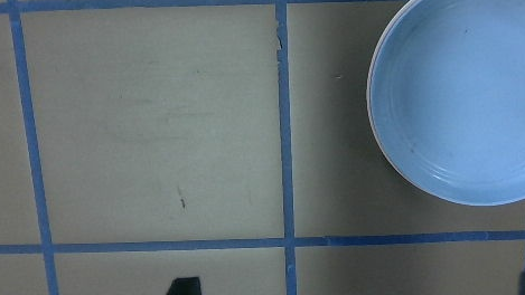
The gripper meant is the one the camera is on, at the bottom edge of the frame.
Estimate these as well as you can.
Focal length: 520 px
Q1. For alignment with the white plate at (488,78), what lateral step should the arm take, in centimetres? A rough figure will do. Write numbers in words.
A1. Fourteen centimetres to the right.

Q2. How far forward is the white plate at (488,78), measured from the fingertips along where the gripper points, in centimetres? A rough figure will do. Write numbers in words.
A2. Thirty-three centimetres.

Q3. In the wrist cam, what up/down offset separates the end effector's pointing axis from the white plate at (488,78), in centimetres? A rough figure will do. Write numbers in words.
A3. Four centimetres up.

